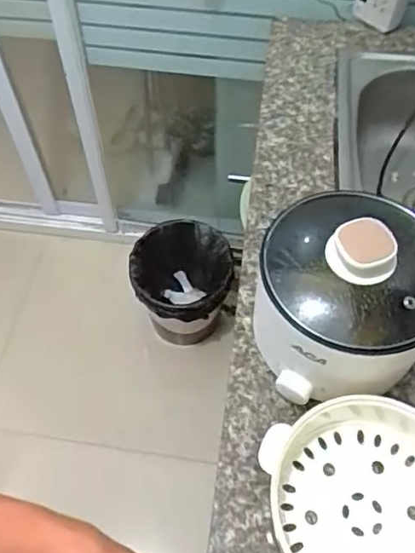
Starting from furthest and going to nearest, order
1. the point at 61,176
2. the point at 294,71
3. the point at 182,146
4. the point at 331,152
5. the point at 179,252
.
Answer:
the point at 61,176
the point at 182,146
the point at 179,252
the point at 294,71
the point at 331,152

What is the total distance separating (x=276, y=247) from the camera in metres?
0.53

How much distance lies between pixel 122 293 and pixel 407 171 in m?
0.90

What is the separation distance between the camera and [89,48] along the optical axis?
106.5 centimetres

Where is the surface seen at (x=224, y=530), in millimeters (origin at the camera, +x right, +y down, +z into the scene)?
(15, 221, 487)

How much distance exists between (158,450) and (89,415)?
22.7 cm

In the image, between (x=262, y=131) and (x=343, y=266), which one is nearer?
(x=343, y=266)

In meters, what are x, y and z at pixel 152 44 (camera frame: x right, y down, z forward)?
(-0.106, -0.451, 1.026)

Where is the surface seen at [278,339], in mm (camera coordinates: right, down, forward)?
(95, 84, 738)

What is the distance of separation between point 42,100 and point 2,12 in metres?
0.73

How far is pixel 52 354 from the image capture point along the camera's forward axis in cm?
153.8

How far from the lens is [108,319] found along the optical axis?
1546mm

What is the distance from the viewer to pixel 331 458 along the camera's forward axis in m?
0.52

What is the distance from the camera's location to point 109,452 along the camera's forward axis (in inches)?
52.08

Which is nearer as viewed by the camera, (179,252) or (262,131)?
(262,131)

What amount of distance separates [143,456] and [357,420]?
2.885 feet

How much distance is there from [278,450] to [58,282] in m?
1.25

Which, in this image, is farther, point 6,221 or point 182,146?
point 182,146

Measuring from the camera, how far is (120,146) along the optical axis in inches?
71.76

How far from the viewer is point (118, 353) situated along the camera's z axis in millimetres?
1496

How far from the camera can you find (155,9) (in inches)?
38.01

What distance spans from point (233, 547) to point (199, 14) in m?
0.86

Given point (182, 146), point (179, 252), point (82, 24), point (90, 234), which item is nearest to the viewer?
point (82, 24)
